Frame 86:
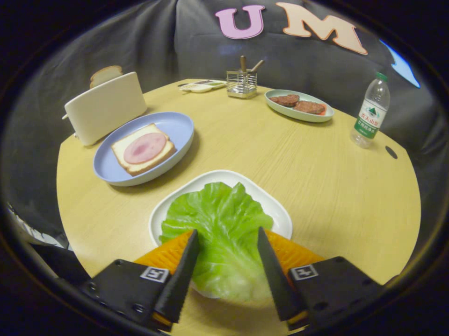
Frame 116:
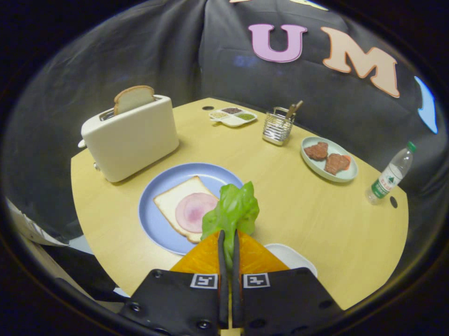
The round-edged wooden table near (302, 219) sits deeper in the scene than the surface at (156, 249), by 52 mm.
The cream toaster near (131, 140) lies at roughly 283 mm from the camera.
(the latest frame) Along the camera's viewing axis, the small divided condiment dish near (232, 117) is 558 mm out.
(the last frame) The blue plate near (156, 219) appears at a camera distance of 246 mm.
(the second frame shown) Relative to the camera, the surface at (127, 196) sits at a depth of 298 mm.
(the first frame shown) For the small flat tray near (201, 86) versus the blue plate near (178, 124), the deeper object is the small flat tray.
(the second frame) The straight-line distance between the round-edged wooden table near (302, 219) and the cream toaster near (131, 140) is 406 mm.
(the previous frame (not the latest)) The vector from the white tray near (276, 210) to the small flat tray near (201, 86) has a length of 574 mm.
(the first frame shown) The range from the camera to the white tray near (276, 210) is 176 mm.
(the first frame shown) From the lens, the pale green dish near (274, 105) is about 338 mm away.
